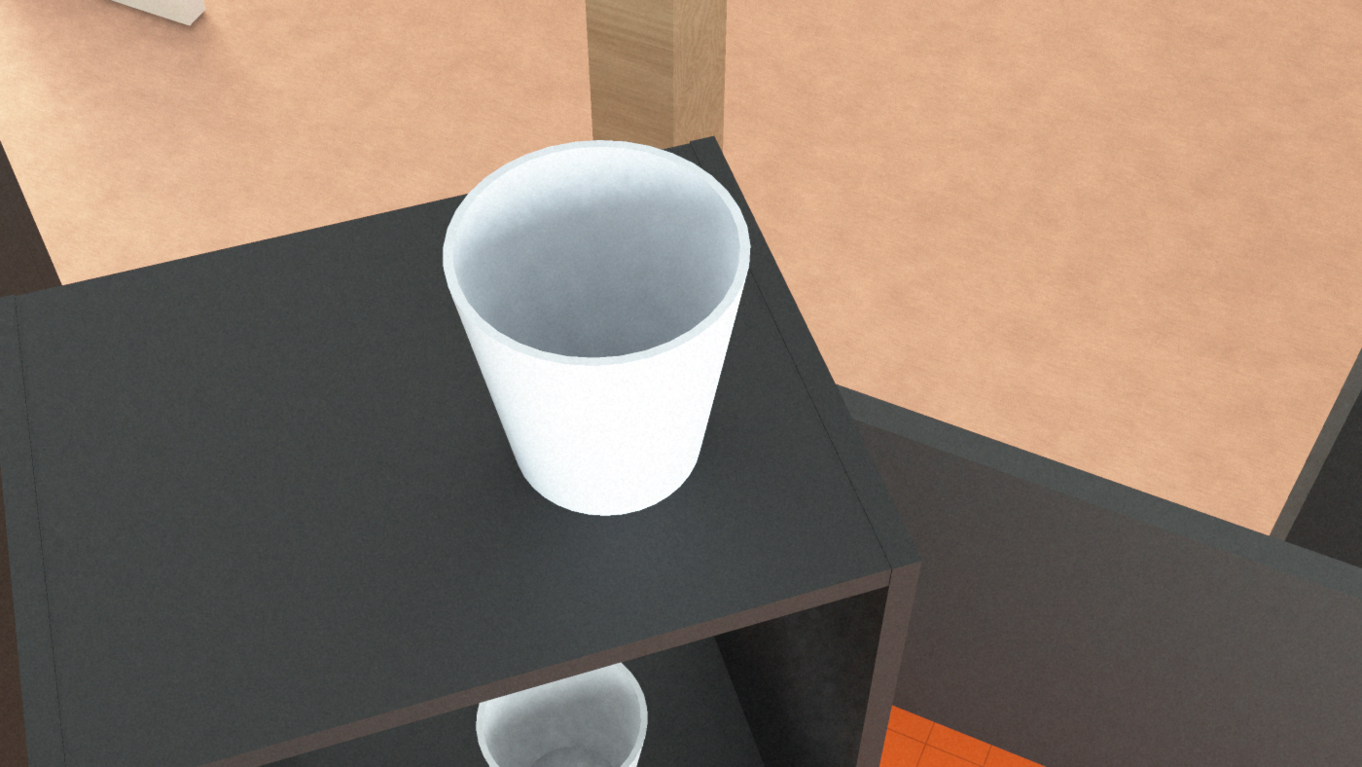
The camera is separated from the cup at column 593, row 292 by 57 cm.
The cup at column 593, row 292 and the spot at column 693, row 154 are 12 cm apart.
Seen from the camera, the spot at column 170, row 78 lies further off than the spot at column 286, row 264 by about 209 cm.
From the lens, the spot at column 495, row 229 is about 53 cm away.
